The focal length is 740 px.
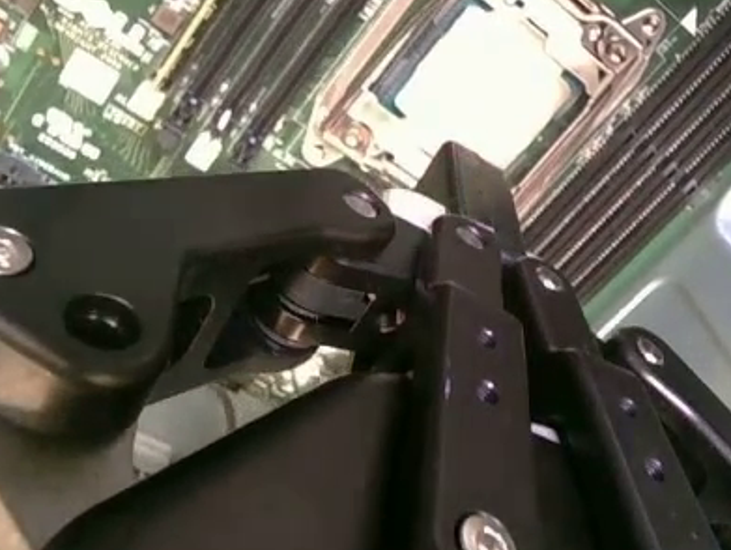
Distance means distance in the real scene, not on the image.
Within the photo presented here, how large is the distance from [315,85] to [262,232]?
13.8 cm

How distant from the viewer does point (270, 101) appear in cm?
22.2

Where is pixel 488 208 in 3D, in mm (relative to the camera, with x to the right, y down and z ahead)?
(24, -13, 141)

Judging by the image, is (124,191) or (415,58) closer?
(124,191)

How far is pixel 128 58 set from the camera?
21.9 centimetres

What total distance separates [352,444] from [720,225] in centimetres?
20.4

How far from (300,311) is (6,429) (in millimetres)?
44

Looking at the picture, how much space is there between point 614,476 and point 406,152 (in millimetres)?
160

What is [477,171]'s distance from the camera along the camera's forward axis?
15.1cm

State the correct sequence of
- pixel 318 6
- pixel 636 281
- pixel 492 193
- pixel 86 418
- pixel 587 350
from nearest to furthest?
pixel 86 418, pixel 587 350, pixel 492 193, pixel 318 6, pixel 636 281

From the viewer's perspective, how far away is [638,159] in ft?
0.757

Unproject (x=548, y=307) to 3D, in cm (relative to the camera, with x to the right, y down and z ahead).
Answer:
(2.8, 0.5, 11.2)

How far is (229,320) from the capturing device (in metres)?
0.104

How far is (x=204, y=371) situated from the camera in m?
0.099

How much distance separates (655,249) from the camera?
25.0 centimetres

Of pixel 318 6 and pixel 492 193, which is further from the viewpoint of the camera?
pixel 318 6

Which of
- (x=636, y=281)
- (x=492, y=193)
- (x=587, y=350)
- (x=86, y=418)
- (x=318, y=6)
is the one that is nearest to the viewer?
(x=86, y=418)

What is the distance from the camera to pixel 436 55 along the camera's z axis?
210mm

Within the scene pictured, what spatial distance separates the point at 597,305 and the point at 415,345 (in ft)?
0.605

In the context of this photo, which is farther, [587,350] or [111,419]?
[587,350]

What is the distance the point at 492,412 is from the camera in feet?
0.257

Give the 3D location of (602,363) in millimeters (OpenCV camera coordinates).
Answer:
(32, 12, 97)
